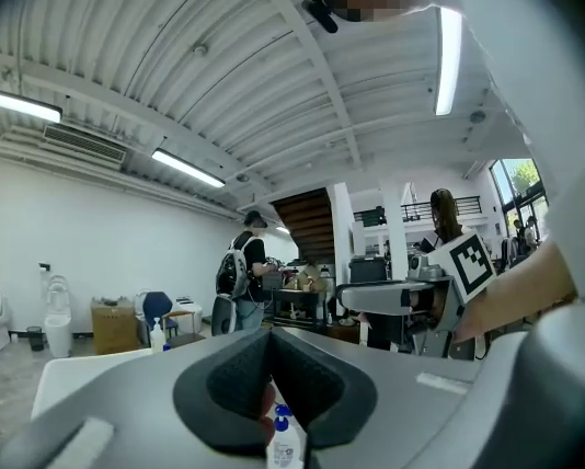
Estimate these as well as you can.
Q: Say which is nearer to the lens: pixel (138,269) or pixel (161,338).
[1] pixel (161,338)
[2] pixel (138,269)
A: [1]
Q: How far is pixel (251,163) away from pixel (370,261)?
[1] 2.4m
[2] 1.2m
[3] 1.7m
A: [1]
Q: what is distance between pixel (138,269) and pixel (161,338)
[1] 2.5m
[2] 11.0m
[3] 5.3m
A: [1]
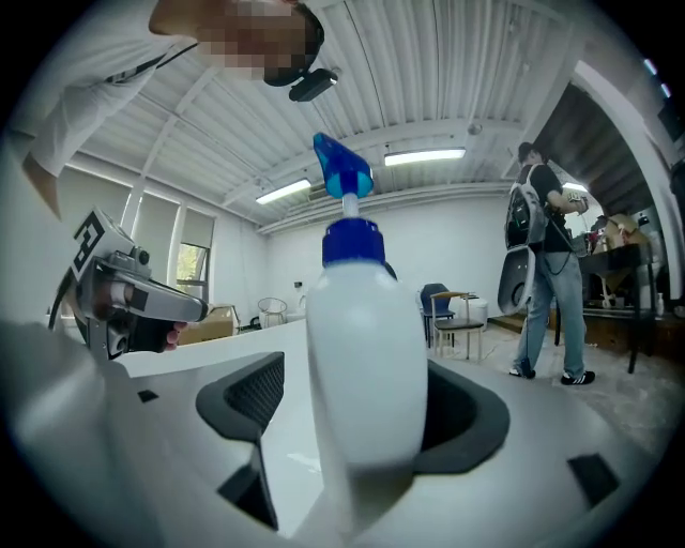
Q: Say which is nearer to the lens: pixel (470,255) or pixel (292,351).
[1] pixel (470,255)
[2] pixel (292,351)
A: [2]
Q: How far is pixel (428,231) away from pixel (444,257)?
[1] 1.1m
[2] 0.6m
A: [2]
Q: what is distance between pixel (292,351) and pixel (286,242)
[1] 0.9m
[2] 3.8m
[3] 7.9m
[4] 1.9m
A: [2]
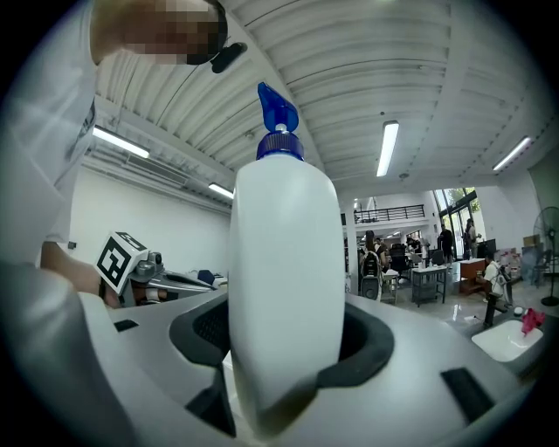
Q: Say which is nearer to the lens: pixel (366,175) or pixel (231,146).
[1] pixel (366,175)
[2] pixel (231,146)
A: [2]
Q: How far is pixel (359,142) away from pixel (366,175)?
[1] 1.1m
[2] 1.7m
A: [1]
Q: what is distance between pixel (168,283) and pixel (214,168)
[1] 14.2m
[2] 4.4m
[3] 7.9m
[4] 2.5m
A: [4]
